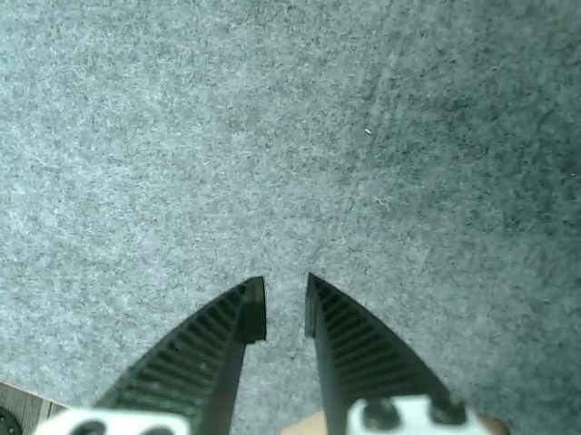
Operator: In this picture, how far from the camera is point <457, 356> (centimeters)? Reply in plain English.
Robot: Point <457, 356> sits 22.1 cm from the camera.
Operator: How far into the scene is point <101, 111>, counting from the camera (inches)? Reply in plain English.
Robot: The distance from the camera to point <101, 111> is 8.7 in.
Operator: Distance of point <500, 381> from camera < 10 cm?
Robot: No.
